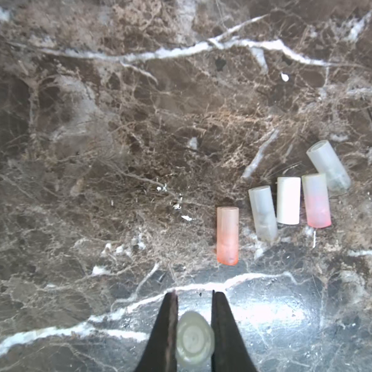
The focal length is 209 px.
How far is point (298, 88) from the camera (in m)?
0.156
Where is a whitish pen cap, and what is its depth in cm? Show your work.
Location: (193, 343)
Edge pixels: (176, 339), (214, 339)
Apparent size = 214 - 176 = 38 px
Physical size ≈ 1.2 cm
Distance = focal length × physical size / apparent size = 209 × 1.2 / 38 = 6.6 cm
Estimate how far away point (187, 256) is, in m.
0.152
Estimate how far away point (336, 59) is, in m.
0.159
